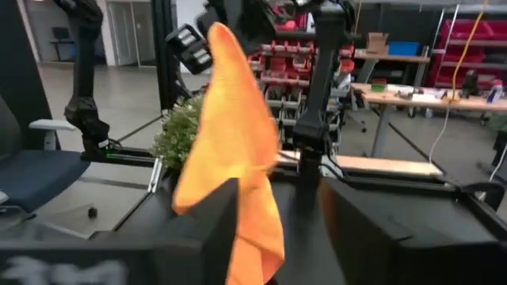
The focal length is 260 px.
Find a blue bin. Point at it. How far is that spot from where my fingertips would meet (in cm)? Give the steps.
Where the fingertips would meet: at (280, 188), depth ≈ 10.9 cm
Blue bin: at (405, 48), depth ≈ 411.8 cm
Forward = object depth − fingertip depth = 411.8 − 10.9 = 400.9 cm
Right of the fingertips ≈ 243.1 cm
Down from the fingertips ≈ -158.1 cm
Total distance = √(forward² + right² + down²) = √(400.9² + 243.1² + (-158.1)²) = 494.8 cm
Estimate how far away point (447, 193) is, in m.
0.604
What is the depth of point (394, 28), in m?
4.080
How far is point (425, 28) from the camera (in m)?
3.992
